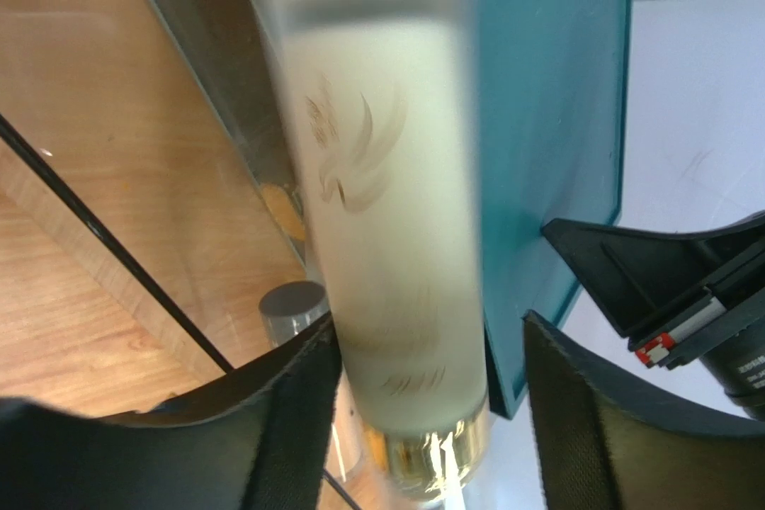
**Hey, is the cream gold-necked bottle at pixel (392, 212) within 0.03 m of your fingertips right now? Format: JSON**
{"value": false}

